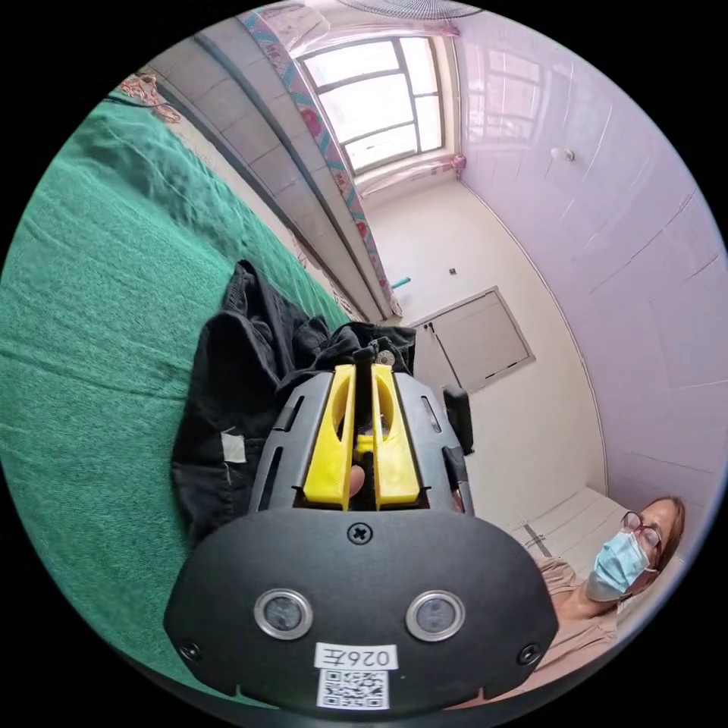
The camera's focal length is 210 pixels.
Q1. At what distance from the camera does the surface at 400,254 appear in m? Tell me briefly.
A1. It's 3.35 m away.

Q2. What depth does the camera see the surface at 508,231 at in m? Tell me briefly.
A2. Estimated at 2.93 m.

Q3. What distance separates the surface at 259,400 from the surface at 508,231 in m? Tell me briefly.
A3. Just about 4.63 m.

